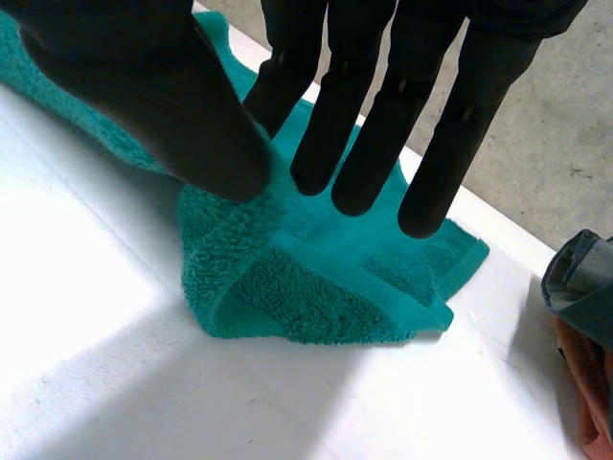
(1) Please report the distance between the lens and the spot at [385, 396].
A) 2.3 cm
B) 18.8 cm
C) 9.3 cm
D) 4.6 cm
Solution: B)
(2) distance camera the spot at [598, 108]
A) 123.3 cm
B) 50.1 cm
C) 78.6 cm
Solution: B)
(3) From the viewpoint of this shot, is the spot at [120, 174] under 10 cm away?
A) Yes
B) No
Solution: B)
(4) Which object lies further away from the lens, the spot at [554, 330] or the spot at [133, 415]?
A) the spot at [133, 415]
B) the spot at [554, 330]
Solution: B)
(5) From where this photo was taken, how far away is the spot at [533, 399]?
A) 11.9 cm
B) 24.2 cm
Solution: B)
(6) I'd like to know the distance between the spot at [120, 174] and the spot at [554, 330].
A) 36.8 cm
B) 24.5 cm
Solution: A)
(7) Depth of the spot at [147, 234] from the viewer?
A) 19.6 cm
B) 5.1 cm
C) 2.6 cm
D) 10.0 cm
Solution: A)
